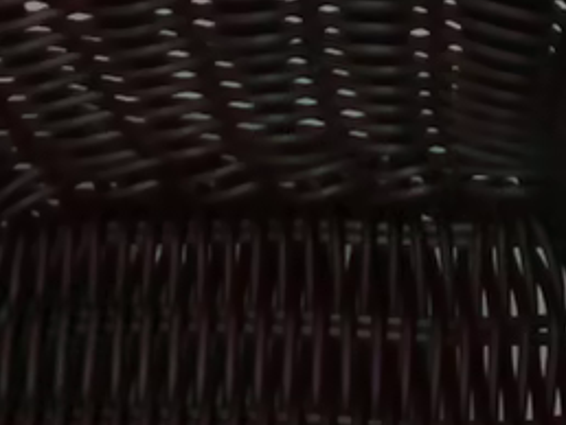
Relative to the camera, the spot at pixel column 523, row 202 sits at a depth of 31.9cm.
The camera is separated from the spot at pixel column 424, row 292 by 32.1cm.
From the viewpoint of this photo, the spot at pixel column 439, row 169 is 31.7cm away.
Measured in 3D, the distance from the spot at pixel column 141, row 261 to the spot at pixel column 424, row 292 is 6.9cm.
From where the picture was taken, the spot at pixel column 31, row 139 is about 31.5cm away.
